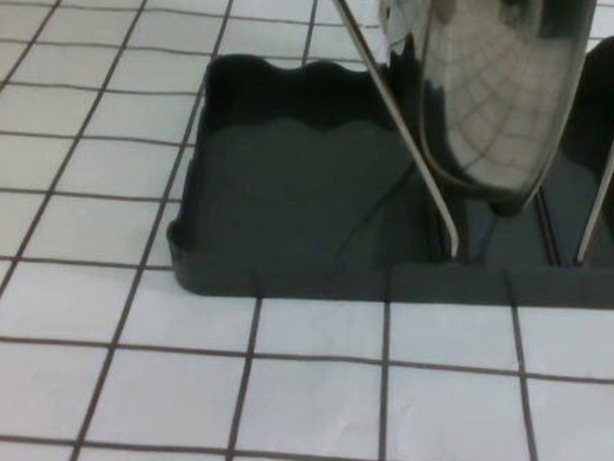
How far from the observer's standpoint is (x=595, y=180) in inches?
15.31

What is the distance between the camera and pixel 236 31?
48.0 centimetres

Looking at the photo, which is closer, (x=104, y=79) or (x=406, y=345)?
(x=406, y=345)

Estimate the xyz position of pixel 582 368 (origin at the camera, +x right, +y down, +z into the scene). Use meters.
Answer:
(0.101, 0.051, 0.309)

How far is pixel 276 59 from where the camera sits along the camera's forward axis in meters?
0.46

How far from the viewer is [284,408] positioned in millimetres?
297

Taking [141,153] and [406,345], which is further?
[141,153]

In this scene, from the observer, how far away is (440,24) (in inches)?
9.38

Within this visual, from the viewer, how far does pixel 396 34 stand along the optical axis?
277 millimetres

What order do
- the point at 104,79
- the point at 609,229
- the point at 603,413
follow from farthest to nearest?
1. the point at 104,79
2. the point at 609,229
3. the point at 603,413

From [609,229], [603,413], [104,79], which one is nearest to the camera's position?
[603,413]

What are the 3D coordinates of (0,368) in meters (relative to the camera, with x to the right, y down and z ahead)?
(-0.108, 0.049, 0.309)

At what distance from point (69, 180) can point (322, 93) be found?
127 millimetres

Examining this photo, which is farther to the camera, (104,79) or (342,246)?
(104,79)

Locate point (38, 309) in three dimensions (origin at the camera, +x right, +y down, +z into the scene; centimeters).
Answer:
(-10.1, 3.0, 32.9)

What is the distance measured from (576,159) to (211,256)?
0.19m

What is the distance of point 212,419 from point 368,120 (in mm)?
182

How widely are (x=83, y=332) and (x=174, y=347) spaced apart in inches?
1.37

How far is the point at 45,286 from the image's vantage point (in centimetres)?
33.8

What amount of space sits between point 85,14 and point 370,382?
0.29 meters

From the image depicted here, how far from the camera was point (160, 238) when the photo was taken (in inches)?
14.07

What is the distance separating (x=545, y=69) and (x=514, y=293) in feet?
0.39

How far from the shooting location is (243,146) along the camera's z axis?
40.1cm
